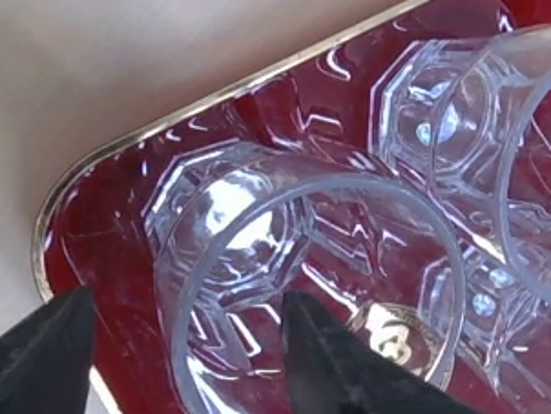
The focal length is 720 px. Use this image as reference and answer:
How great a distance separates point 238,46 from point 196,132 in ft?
0.084

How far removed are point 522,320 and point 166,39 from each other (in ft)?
0.485

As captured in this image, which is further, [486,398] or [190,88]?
[486,398]

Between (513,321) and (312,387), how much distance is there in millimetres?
155

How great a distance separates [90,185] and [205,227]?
3.2 centimetres

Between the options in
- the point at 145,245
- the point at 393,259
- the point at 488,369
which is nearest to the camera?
the point at 145,245

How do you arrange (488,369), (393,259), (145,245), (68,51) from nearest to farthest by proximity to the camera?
(68,51)
(145,245)
(393,259)
(488,369)

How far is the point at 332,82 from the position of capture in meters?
0.204

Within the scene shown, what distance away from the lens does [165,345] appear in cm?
20.8

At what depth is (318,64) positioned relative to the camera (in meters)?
0.198

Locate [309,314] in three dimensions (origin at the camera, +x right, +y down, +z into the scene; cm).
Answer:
(0.6, 1.9, 12.7)

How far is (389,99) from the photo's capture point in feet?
0.677

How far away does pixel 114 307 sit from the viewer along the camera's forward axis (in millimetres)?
201

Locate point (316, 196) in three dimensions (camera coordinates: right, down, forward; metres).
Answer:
(0.011, -0.003, 0.205)

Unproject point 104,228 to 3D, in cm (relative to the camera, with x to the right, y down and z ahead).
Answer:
(-4.7, 0.6, 19.2)

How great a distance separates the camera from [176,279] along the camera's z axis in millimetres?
191

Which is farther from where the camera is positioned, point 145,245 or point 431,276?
point 431,276

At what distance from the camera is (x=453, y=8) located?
0.658 feet

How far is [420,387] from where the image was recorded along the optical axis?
95mm

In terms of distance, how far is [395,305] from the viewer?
236mm

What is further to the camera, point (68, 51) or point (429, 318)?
point (429, 318)

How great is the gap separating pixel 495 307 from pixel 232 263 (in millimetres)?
94

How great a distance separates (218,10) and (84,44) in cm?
3.6
